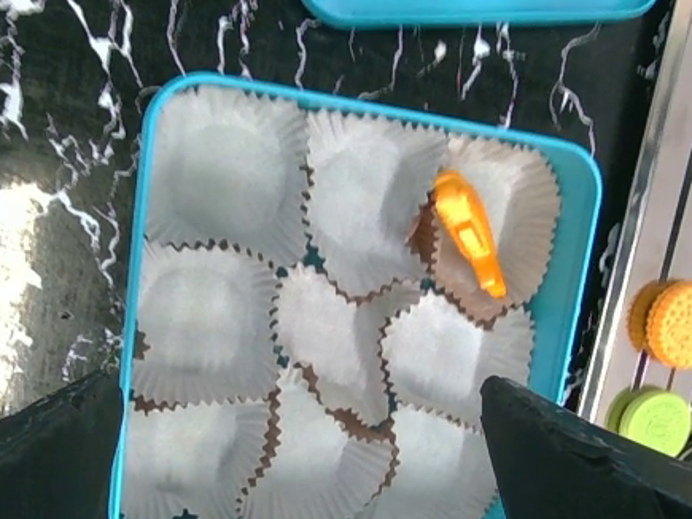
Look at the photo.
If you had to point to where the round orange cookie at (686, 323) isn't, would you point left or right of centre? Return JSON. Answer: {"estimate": "left"}
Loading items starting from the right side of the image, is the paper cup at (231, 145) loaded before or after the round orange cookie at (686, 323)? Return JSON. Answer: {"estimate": "after"}
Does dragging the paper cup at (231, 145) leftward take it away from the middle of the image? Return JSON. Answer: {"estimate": "yes"}
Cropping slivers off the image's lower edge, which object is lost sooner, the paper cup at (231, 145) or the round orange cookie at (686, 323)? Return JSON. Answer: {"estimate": "the round orange cookie"}
